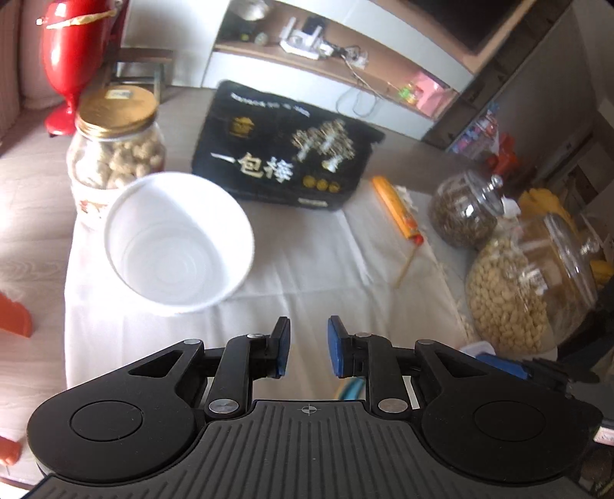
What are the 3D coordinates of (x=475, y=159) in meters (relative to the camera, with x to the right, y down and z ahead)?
(1.933, -1.073, 2.786)

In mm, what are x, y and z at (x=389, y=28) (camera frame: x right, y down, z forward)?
(462, -1267, 1210)

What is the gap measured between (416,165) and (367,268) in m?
1.70

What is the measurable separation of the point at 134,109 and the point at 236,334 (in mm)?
260

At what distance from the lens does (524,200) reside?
1.24 meters

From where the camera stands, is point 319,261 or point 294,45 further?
point 294,45

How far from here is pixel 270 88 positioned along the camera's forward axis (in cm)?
139.9

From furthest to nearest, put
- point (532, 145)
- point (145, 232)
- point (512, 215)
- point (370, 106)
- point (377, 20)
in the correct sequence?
point (532, 145) → point (370, 106) → point (377, 20) → point (512, 215) → point (145, 232)

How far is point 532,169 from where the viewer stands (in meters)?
3.38

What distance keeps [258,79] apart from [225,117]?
1.29 m

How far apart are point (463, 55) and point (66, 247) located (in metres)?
2.54

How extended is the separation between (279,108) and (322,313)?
26.1 cm

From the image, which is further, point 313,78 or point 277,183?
point 313,78

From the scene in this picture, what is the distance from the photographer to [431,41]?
1312 millimetres

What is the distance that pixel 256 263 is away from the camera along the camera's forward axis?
0.36 meters

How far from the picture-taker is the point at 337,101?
63.68 inches

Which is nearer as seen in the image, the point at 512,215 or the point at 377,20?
the point at 512,215

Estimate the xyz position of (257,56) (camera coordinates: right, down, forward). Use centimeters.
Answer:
(-25.8, -100.6, 120.5)

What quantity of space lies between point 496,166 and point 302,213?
11.609ft

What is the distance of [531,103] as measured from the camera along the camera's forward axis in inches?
85.02

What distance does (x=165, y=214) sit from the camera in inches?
11.80

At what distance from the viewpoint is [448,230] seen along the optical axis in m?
0.58

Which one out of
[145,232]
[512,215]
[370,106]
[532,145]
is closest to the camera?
[145,232]
